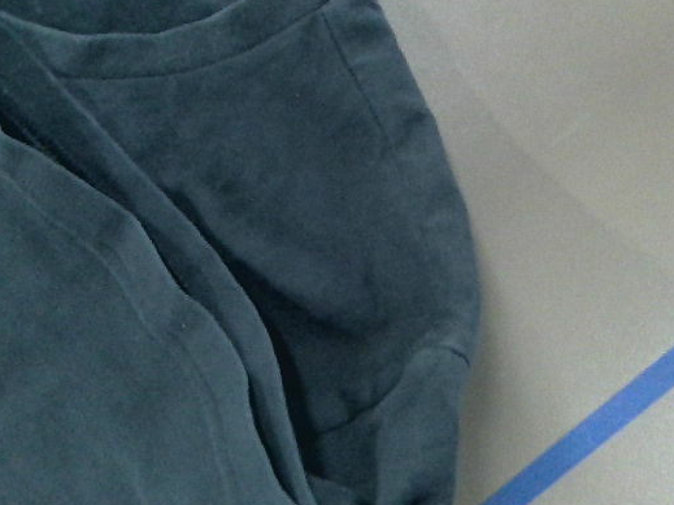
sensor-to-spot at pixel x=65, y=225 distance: 20.5 cm
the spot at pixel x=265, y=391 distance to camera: 18.9 cm
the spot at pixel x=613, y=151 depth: 19.3 cm
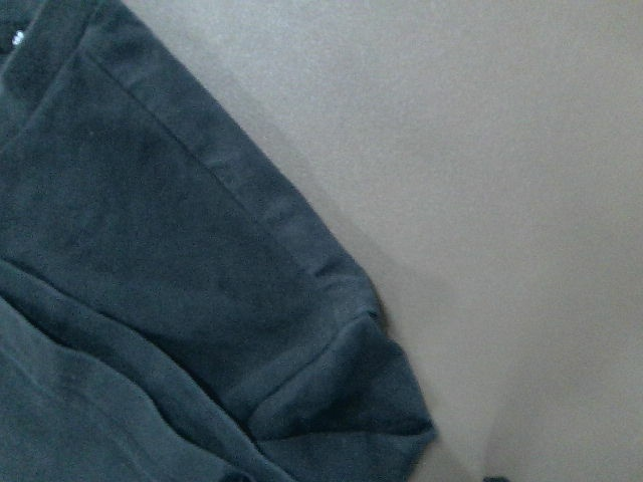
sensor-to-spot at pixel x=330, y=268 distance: 14.4 cm
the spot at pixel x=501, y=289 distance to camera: 13.9 cm
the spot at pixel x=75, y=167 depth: 15.6 cm
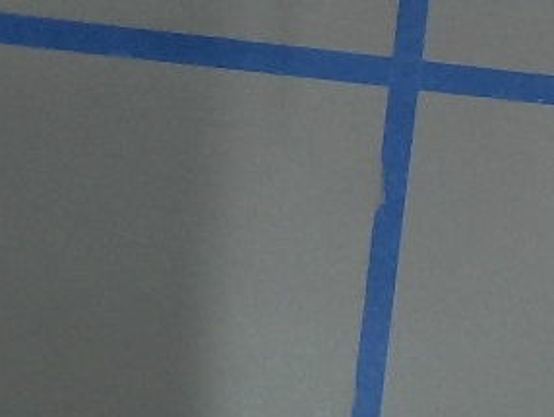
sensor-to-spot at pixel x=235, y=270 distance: 30.7 cm
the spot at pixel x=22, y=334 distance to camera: 31.4 cm
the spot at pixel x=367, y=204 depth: 30.2 cm
